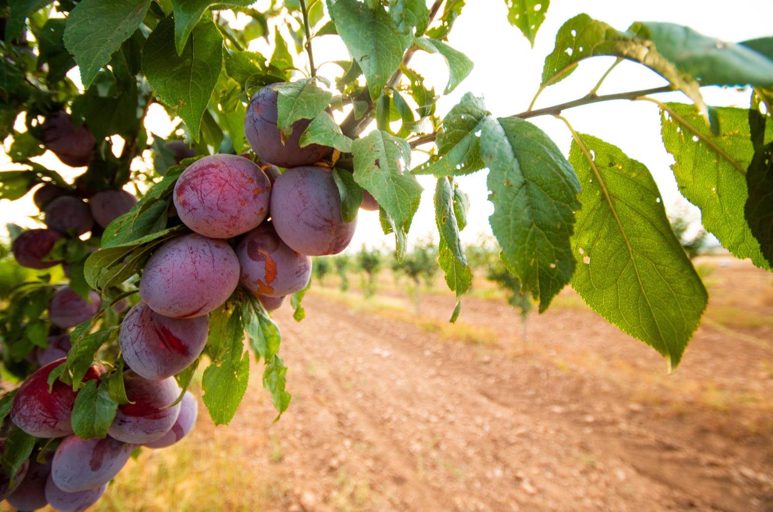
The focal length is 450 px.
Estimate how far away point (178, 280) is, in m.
0.190
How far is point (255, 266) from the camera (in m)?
0.208
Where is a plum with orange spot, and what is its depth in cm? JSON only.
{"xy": [271, 263], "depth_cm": 20.9}
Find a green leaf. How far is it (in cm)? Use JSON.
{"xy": [632, 253], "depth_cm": 19.0}
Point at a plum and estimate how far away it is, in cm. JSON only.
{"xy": [189, 276], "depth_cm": 18.8}
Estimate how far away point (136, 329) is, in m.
0.223
